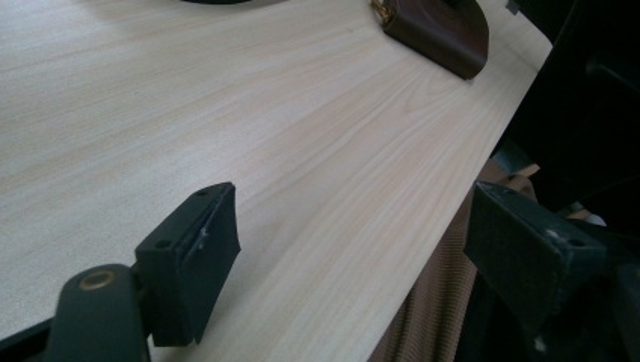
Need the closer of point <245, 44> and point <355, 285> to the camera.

Point <355, 285>

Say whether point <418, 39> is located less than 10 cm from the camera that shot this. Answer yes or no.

No

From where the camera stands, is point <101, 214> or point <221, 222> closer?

Point <221, 222>

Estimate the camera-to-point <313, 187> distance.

Approx. 17 cm

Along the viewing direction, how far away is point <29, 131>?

Approx. 13 cm

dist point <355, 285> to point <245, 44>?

Approx. 16 cm

